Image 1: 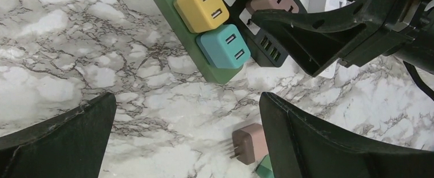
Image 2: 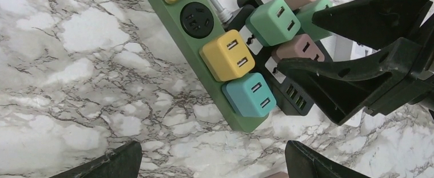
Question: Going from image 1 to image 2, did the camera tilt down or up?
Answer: up

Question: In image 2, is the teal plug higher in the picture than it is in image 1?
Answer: no

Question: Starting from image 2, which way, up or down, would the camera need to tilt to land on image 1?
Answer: down

